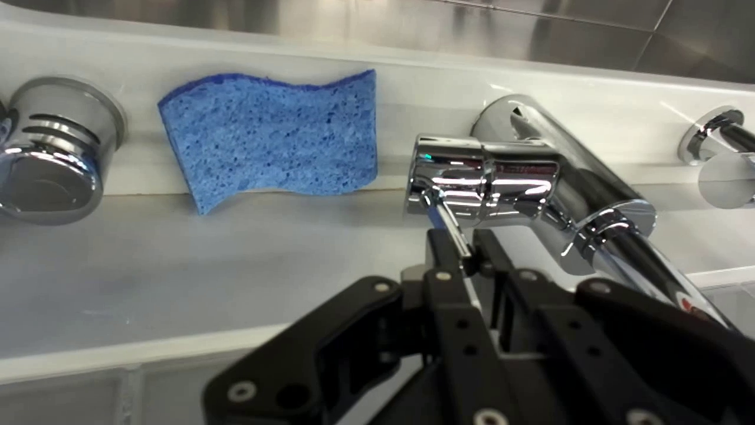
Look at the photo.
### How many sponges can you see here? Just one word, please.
One

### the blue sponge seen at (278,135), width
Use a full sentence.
From the image, the width of the blue sponge seen at (278,135) is estimated at 6.2 centimetres.

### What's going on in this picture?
A black gripper is at the thin handle of a shiny chrome faucet on a white sink, with a wavy blue sponge and other chrome fixtures along the ledge.

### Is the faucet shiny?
Yes, the faucet has a shiny chrome finish.

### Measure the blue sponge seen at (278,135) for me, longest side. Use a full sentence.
The real-world length of the blue sponge seen at (278,135) comes to approximately 10.4 centimetres.

